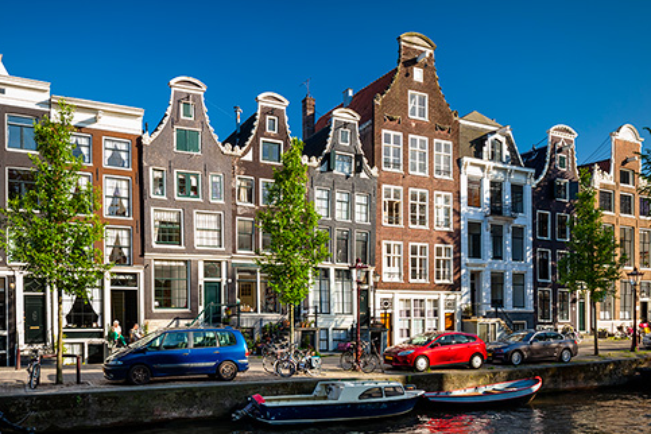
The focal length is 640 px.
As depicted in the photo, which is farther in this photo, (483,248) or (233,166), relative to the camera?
(483,248)

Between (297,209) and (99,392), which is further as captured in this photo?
(297,209)

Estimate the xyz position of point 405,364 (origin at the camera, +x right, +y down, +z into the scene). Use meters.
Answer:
(3.47, 6.45, 27.95)

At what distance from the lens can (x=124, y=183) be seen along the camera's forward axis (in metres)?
32.5

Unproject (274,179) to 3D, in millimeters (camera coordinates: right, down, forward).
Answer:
(-2767, -2001, 34159)

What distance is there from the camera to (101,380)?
23.2 meters

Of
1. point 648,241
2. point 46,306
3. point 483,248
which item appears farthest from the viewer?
point 648,241

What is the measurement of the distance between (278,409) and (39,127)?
13.0 meters

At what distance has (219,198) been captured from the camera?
34729 millimetres

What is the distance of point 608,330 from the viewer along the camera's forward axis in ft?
161

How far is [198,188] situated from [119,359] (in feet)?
45.1

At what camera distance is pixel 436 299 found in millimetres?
42502

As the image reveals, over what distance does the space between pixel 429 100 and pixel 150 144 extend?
19700 mm

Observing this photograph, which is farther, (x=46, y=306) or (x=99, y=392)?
(x=46, y=306)

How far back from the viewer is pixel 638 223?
2062 inches

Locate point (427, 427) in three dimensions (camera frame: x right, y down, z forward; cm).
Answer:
(358, 739, 2244)

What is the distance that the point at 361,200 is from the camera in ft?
131

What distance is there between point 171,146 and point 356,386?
56.7 feet

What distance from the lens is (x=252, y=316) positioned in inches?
1346

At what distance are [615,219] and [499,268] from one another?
486 inches

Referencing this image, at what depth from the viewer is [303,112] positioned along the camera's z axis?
48251 millimetres

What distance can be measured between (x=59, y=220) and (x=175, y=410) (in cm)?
793

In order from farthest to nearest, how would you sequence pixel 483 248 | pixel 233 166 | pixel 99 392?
pixel 483 248
pixel 233 166
pixel 99 392
